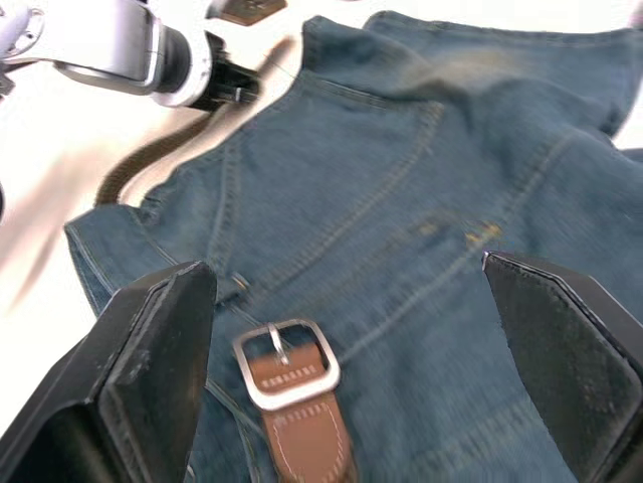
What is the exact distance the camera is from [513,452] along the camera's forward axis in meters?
0.164

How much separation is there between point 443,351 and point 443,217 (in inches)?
3.48

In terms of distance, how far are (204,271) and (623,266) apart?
0.207 m

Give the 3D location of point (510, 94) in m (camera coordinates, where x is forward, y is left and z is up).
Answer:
(0.276, -0.134, 0.101)

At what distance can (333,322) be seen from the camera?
21.7 centimetres

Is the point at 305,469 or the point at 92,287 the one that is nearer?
the point at 305,469

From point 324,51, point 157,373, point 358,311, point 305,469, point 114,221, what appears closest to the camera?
point 157,373

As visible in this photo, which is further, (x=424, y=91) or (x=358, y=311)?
(x=424, y=91)

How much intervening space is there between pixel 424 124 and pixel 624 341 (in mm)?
269

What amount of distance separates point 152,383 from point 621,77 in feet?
1.293

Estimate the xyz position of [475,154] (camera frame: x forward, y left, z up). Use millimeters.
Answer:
(273, -107, 58)

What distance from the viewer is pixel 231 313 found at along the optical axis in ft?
0.751

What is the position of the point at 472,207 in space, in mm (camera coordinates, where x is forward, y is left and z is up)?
(249, -96, 19)

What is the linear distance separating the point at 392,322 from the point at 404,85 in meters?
0.214

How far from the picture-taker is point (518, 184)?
9.68 inches

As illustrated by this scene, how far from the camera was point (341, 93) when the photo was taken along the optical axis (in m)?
0.360

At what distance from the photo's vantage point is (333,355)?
187mm

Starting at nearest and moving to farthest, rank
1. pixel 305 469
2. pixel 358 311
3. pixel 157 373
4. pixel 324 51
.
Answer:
pixel 157 373 → pixel 305 469 → pixel 358 311 → pixel 324 51

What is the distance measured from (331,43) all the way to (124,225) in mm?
249

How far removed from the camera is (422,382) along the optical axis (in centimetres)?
19.0

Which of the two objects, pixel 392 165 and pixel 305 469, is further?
pixel 392 165

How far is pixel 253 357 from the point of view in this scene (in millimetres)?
191

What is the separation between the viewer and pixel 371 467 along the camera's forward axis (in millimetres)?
169
